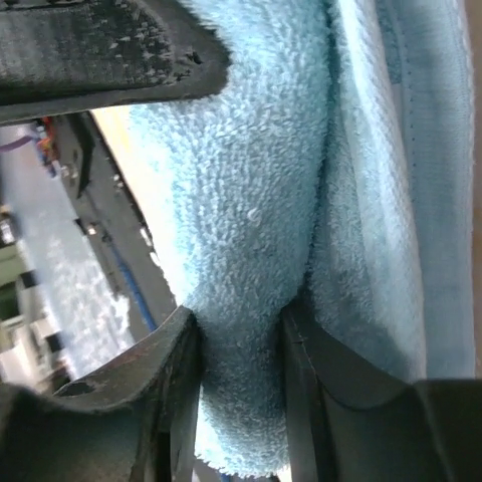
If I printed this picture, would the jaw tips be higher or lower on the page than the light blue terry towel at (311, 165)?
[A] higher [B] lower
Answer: [B]
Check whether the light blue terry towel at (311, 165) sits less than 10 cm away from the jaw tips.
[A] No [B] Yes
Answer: [B]
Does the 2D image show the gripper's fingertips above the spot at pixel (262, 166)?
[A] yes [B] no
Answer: [B]
